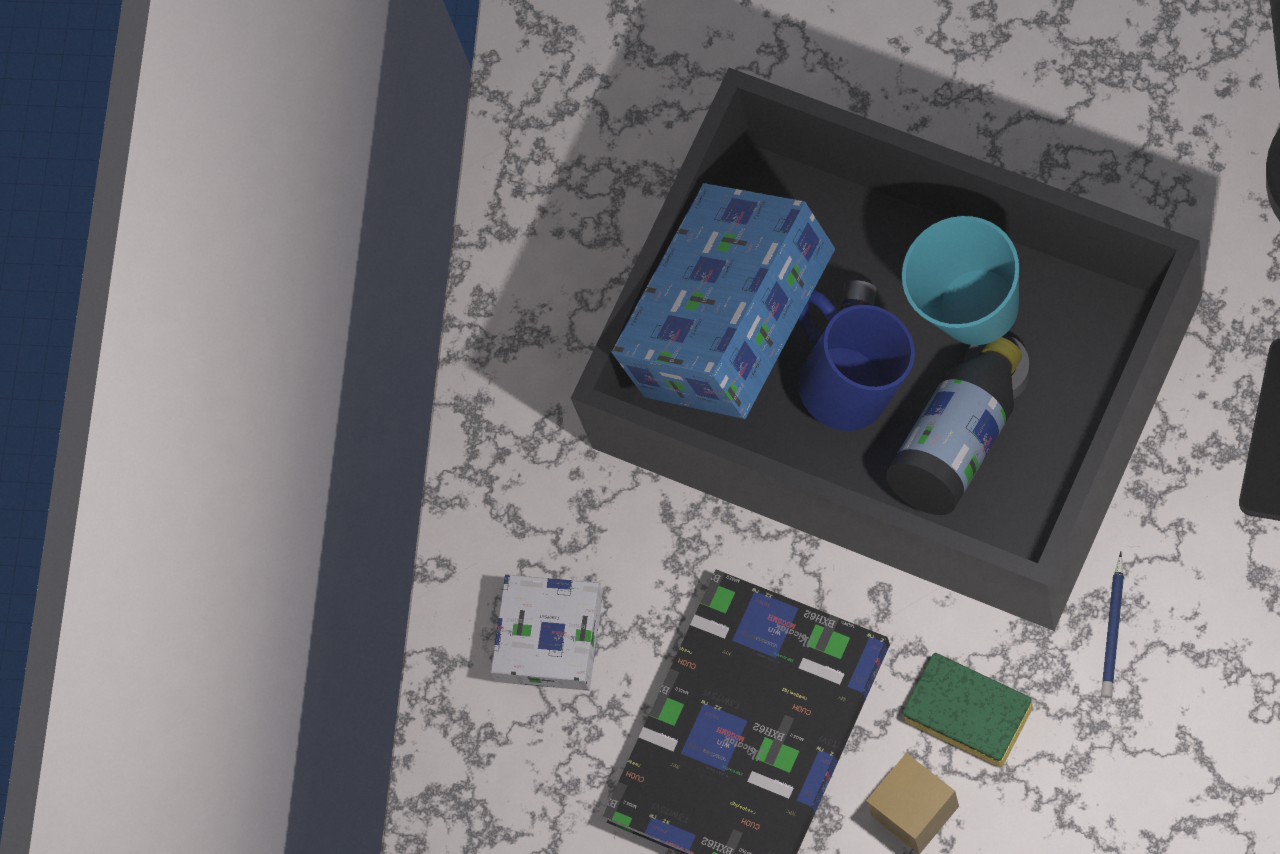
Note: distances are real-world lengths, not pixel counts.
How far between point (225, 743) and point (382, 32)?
2.384ft

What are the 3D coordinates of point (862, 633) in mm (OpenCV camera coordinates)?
(173, 160, 3400)

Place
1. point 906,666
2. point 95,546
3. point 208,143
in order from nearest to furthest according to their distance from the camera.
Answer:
point 95,546
point 208,143
point 906,666

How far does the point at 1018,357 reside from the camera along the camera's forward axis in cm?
343.7

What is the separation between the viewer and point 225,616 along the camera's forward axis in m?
3.315

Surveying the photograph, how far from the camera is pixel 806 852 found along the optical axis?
337.0 cm

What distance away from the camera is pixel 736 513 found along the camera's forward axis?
3469 millimetres

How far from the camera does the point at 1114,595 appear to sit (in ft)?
11.145

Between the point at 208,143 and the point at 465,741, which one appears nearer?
the point at 208,143

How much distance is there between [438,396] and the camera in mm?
3536

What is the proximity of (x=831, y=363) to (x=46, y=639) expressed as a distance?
0.754 metres

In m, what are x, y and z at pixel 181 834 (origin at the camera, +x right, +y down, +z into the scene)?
(-0.337, 0.299, 3.216)

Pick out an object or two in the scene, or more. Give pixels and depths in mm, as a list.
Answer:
- bottle (956,430): 3372 mm
- cube (912,803): 3322 mm

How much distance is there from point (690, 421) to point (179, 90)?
0.580 meters

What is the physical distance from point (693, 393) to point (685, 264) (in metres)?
0.104

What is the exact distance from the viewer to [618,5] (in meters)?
3.630

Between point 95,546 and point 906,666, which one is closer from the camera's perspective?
point 95,546

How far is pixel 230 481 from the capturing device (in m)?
3.312
